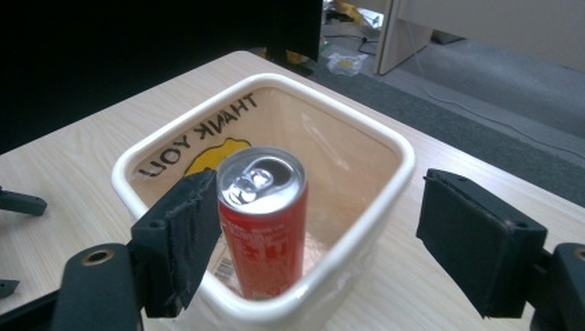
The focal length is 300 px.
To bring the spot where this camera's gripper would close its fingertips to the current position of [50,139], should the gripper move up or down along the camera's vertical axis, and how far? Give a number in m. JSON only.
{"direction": "up", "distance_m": 0.044}

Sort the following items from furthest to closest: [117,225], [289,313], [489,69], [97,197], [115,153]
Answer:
1. [489,69]
2. [115,153]
3. [97,197]
4. [117,225]
5. [289,313]

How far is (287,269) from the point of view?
200mm

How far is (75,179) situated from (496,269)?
45.2 cm

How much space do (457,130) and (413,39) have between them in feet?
2.264

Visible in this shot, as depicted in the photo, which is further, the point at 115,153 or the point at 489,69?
the point at 489,69

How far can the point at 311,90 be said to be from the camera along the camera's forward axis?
9.65 inches

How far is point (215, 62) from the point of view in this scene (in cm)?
58.4

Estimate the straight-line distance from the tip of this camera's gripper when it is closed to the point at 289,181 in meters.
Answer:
0.063

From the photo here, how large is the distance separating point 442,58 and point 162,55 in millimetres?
1622

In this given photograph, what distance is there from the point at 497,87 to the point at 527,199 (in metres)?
1.581

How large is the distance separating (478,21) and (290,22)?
0.836 m

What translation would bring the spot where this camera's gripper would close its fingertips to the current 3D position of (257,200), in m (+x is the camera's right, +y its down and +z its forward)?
(-0.028, 0.013, 0.054)

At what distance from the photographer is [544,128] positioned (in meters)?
1.377

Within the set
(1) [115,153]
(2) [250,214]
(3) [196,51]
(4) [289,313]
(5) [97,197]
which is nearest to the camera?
(4) [289,313]

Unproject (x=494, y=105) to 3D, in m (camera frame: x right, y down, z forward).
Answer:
(1.024, -0.303, 1.504)

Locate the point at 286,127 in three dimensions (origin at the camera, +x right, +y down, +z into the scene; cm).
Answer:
(-0.5, -3.6, 28.6)

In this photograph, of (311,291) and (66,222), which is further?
(66,222)

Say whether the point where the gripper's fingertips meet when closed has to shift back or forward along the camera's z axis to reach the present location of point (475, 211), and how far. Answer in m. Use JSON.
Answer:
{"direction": "back", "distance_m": 0.039}

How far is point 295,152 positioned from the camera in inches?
11.59

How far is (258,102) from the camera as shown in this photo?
0.273 metres

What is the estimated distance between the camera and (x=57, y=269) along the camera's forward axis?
0.302 m

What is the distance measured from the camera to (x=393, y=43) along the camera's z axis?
1615 mm

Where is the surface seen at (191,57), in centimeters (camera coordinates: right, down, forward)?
(-36.2, -38.9, 107.3)

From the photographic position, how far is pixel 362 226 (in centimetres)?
15.9

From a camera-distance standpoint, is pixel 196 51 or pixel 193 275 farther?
pixel 196 51

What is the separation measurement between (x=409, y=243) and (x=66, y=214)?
38.6cm
